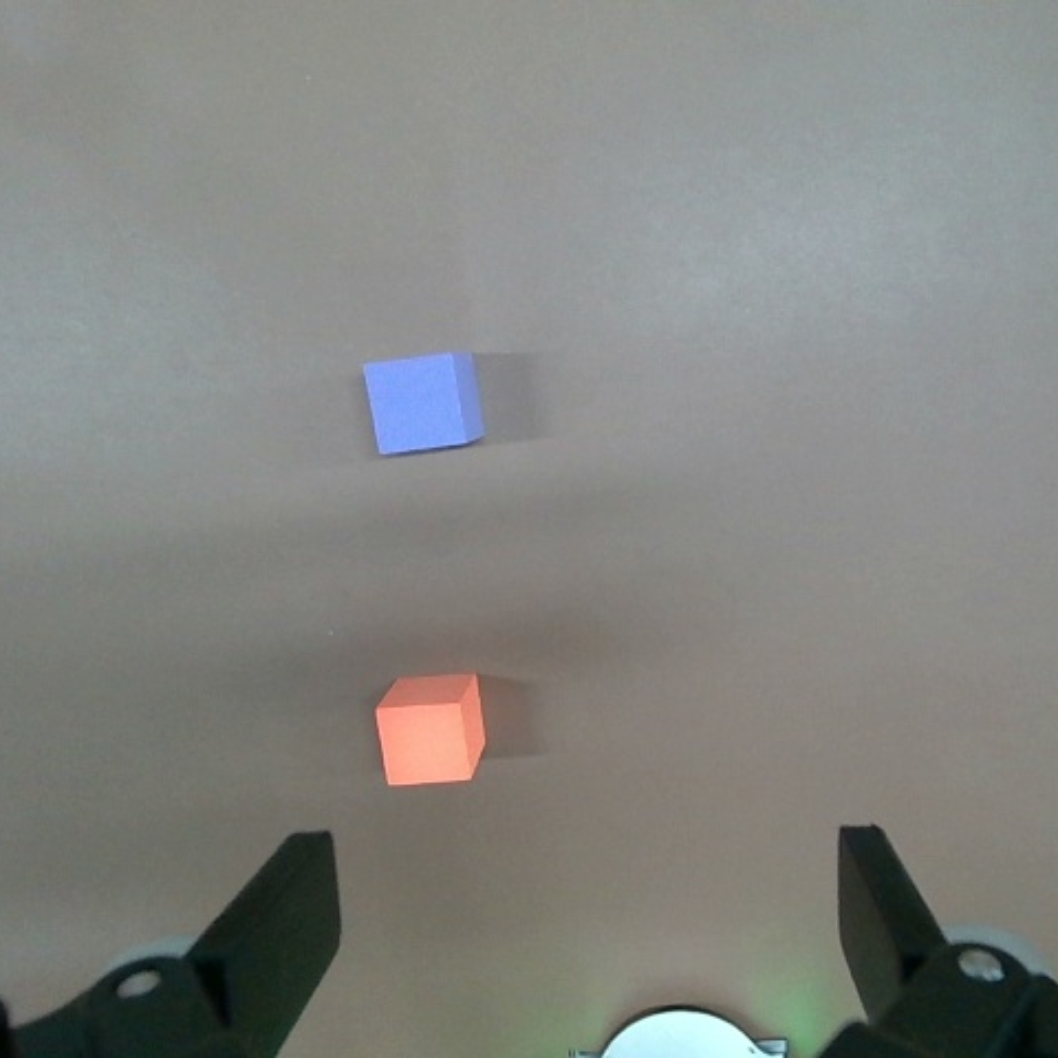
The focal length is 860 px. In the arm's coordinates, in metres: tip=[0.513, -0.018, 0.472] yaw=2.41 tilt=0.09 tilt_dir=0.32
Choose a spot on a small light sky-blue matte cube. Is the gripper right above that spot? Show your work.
Small light sky-blue matte cube: pixel (426, 406)
Where the gripper would land: (651, 489)
Offset right in the image ~ -0.147 m
Offset up in the image ~ 0.066 m
Image right, in the arm's axes = (cos(yaw), sin(yaw)) = (cos(2.41), sin(2.41)) = (-0.744, 0.668)
Image up, in the arm's axes = (-sin(yaw), cos(yaw)) = (-0.668, -0.744)
Move = offset right * image right + offset up * image up = -0.147 * (-0.744, 0.668) + 0.066 * (-0.668, -0.744) = (0.065, -0.147) m
Target = tip + move = (0.513, -0.018) + (0.065, -0.147) = (0.578, -0.165) m
Length of the move = sqrt(0.065**2 + (-0.147)**2) = 0.161 m
Lined up (within 0.02 m)? 0.161 >= 0.02, so no
